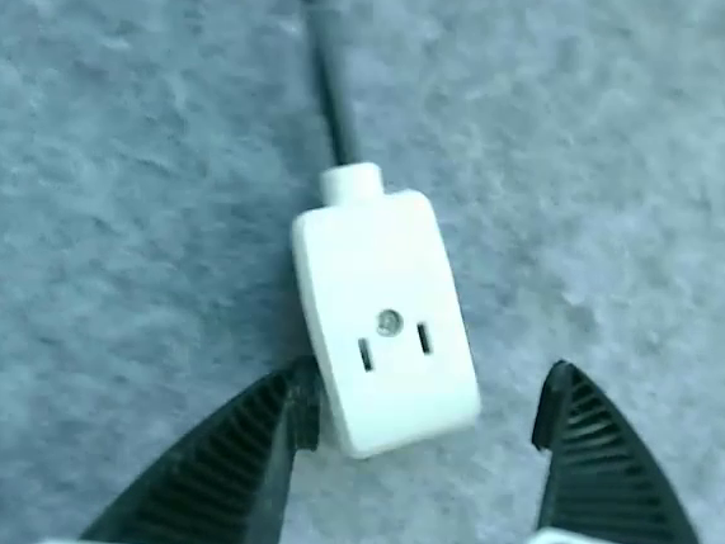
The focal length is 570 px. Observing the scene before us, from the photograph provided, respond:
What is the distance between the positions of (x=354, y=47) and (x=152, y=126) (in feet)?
0.146

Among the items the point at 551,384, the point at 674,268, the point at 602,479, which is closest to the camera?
the point at 602,479

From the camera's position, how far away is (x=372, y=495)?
0.414ft

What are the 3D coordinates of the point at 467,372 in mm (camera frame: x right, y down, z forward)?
(20, 19, 110)

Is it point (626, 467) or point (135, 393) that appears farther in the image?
point (135, 393)

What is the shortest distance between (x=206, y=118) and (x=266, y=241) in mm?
27

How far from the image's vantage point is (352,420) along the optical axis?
10.6 cm

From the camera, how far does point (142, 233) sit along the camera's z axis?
11.4 centimetres

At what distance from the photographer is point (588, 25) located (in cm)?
13.1

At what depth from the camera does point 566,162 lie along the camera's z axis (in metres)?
0.131

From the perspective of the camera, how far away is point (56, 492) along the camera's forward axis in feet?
0.374

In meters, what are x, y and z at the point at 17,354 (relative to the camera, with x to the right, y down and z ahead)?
(-0.067, 0.016, 0.111)

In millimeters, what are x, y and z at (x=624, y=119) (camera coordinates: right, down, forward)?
(61, -35, 133)

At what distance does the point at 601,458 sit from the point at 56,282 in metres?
0.104

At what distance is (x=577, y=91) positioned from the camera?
5.16 inches

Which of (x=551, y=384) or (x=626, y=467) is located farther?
(x=551, y=384)

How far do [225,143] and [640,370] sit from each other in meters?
0.109

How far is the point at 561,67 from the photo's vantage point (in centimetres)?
13.0

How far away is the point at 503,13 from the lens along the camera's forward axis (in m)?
0.127

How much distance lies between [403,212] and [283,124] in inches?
1.29

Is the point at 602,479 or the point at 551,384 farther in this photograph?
the point at 551,384

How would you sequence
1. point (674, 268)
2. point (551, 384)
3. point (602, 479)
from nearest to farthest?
point (602, 479) < point (551, 384) < point (674, 268)

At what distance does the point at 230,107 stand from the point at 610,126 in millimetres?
86
